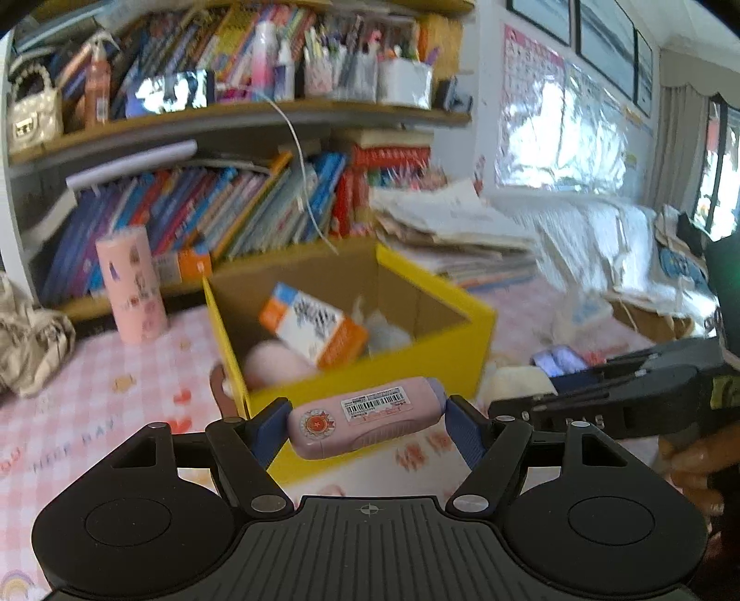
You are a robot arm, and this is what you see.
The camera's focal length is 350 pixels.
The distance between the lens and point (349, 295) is 47.3 centimeters.
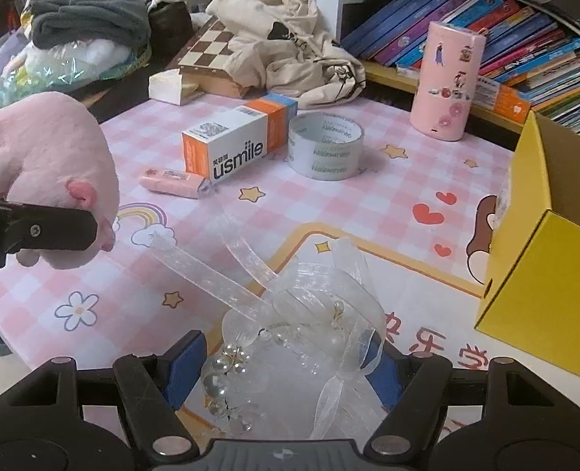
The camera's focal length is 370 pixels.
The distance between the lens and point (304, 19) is 51.6 centimeters.
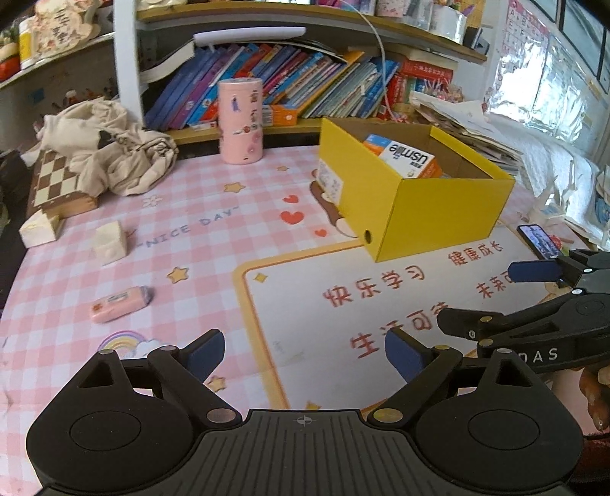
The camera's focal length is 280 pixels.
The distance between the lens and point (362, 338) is 26.9 centimeters.
